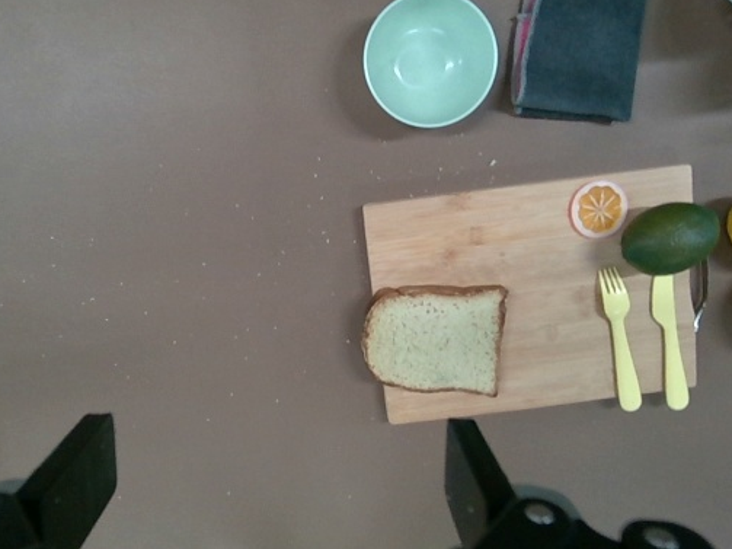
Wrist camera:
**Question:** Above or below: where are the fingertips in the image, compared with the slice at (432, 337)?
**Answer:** below

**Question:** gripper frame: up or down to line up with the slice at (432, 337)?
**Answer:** down

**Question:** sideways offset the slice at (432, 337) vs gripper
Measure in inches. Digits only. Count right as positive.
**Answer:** +5

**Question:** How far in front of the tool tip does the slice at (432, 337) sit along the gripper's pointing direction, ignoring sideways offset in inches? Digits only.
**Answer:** 16

